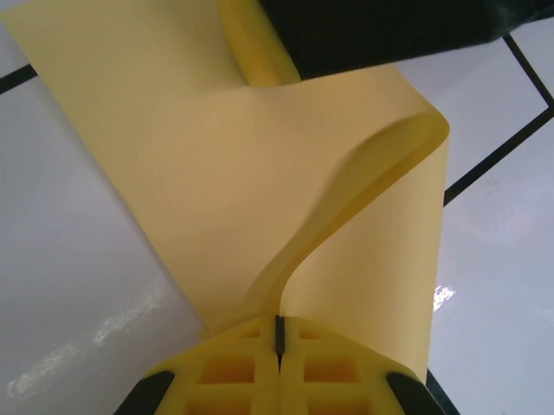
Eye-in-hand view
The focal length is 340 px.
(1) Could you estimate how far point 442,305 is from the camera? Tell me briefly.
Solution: Approximately 0.109 m.
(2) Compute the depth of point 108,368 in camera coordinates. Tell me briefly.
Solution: 0.090 m, roughly.
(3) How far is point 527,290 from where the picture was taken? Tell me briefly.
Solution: It's roughly 0.116 m from the lens.
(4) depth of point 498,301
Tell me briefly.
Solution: 0.113 m from the camera.
